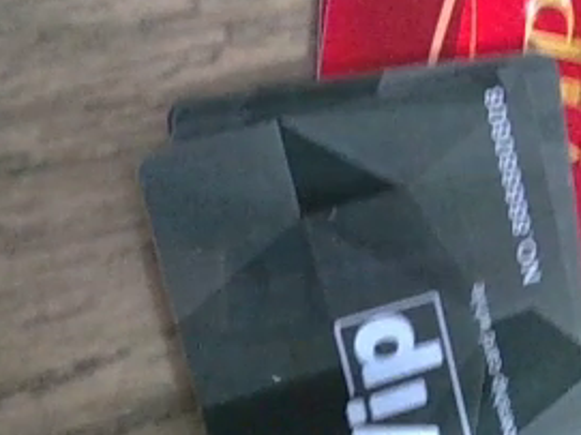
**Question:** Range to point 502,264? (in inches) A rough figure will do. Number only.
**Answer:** 5

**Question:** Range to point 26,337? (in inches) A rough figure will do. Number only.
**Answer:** 4

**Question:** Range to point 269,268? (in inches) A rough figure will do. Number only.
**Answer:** 4

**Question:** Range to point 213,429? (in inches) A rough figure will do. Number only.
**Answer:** 4

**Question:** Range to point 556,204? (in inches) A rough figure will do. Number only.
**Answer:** 5

